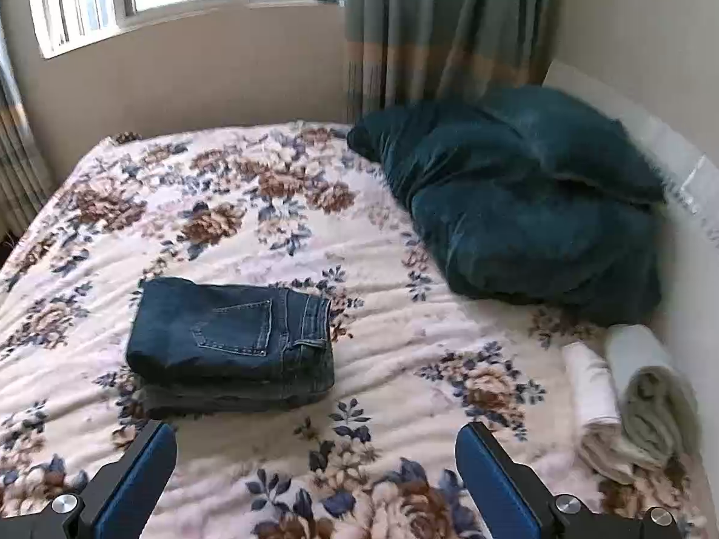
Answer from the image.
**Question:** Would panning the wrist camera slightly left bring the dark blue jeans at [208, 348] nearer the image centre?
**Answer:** Yes

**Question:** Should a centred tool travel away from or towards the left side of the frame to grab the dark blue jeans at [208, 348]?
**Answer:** Towards

